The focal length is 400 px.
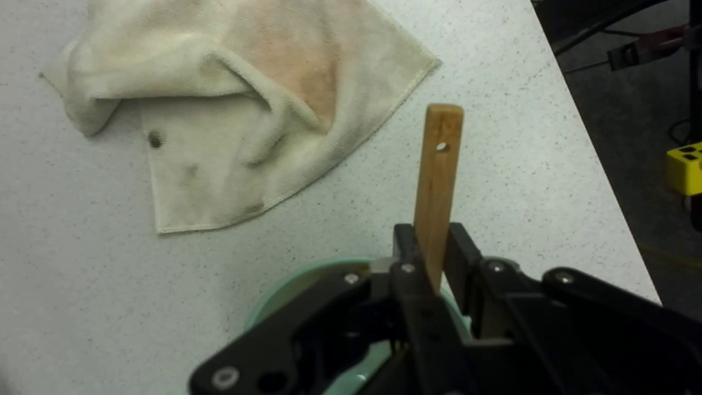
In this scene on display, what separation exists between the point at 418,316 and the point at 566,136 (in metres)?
0.287

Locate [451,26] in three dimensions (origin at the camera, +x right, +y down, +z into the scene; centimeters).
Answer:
(7.8, -13.5, 31.4)

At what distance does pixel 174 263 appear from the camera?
0.365m

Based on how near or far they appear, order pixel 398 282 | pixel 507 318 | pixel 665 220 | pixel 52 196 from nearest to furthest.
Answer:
pixel 507 318
pixel 398 282
pixel 52 196
pixel 665 220

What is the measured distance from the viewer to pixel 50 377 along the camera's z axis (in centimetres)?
39.5

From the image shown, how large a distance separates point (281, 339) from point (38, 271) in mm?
396

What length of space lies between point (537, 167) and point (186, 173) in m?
0.295

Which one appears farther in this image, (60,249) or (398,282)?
(60,249)

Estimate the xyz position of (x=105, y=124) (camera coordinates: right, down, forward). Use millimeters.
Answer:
(-212, -63, 346)

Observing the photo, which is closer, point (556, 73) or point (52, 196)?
point (556, 73)

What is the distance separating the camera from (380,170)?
33.8 cm

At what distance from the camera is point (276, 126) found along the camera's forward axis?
0.308 meters

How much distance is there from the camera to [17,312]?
0.385m

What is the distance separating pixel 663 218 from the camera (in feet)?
3.920

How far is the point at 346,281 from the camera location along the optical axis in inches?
4.66

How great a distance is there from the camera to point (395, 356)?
0.095 m

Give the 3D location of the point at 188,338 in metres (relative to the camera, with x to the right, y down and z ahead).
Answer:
(-0.153, 0.131, 0.378)

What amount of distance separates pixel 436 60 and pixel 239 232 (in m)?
0.219

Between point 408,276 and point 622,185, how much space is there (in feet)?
4.337

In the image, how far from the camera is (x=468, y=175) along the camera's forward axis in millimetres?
334

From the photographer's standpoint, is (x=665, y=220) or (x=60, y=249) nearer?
(x=60, y=249)

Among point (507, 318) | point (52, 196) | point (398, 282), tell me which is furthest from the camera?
point (52, 196)

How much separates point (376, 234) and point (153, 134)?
20.8 cm
